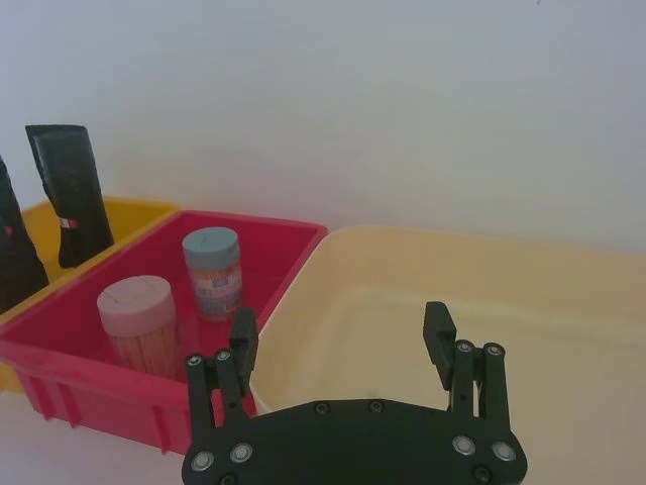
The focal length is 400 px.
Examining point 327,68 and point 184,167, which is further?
point 184,167

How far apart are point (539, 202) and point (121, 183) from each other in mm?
504

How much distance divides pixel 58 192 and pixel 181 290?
154 millimetres

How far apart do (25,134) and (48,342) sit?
39.2 centimetres

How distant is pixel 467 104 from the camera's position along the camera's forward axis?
36.4 cm

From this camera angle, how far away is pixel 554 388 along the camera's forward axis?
309 millimetres

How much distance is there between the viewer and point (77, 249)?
42.2 centimetres

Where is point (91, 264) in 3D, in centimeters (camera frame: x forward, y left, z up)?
(34.5, 20.5, -1.9)

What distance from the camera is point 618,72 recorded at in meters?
0.323

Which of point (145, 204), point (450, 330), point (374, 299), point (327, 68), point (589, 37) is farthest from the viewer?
point (145, 204)

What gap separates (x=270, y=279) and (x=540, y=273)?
0.276 m

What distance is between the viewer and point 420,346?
35.9cm

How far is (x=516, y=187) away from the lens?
15.19 inches

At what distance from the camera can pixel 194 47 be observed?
411 mm

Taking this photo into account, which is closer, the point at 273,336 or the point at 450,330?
the point at 450,330

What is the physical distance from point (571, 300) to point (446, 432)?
341 mm

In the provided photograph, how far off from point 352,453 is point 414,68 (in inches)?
13.58

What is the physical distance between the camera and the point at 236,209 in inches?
19.38

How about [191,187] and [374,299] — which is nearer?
[374,299]

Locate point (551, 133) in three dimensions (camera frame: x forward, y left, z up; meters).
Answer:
(0.357, -0.206, 0.099)

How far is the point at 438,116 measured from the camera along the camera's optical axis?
376mm

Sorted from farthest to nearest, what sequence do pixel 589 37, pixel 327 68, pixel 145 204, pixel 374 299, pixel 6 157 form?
1. pixel 6 157
2. pixel 145 204
3. pixel 374 299
4. pixel 327 68
5. pixel 589 37

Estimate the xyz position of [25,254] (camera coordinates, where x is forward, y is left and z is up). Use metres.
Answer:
(0.336, 0.256, -0.010)
